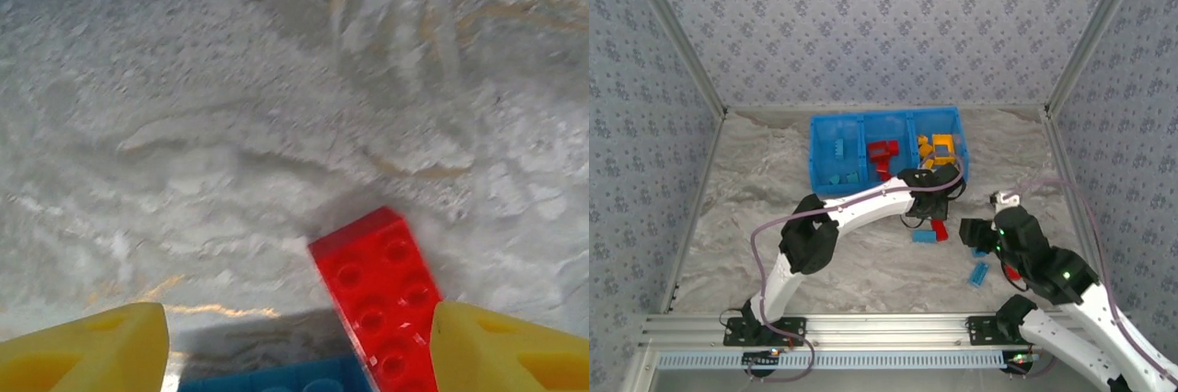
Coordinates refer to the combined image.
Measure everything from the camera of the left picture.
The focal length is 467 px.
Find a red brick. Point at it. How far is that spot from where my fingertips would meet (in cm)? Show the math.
Where the fingertips would meet: pixel (298, 328), depth: about 9.3 cm
Red brick: pixel (382, 313), depth: about 14.4 cm
Forward = object depth - fingertip depth = 14.4 - 9.3 = 5.1 cm
Right of the fingertips: about 2.6 cm
Down from the fingertips: about 1.4 cm
Total distance = sqrt(forward^2 + right^2 + down^2) = sqrt(5.1^2 + 2.6^2 + 1.4^2) = 5.9 cm
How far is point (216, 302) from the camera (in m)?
0.158
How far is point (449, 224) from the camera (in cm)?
16.5
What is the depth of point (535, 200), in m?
0.167
